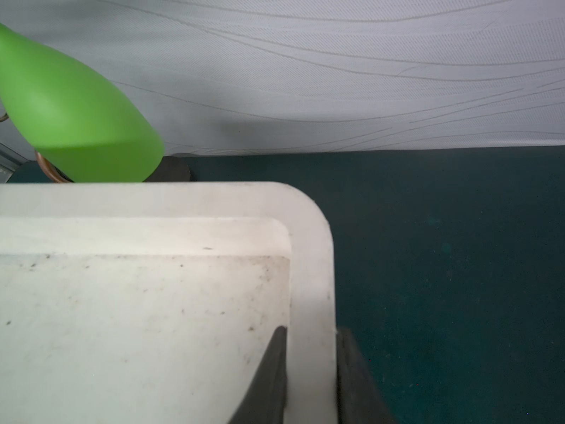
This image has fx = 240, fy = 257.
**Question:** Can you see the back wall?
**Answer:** Yes.

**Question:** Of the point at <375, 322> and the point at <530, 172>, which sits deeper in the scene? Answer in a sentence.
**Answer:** Of the point at <375, 322> and the point at <530, 172>, the more remote from the camera is the point at <530, 172>.

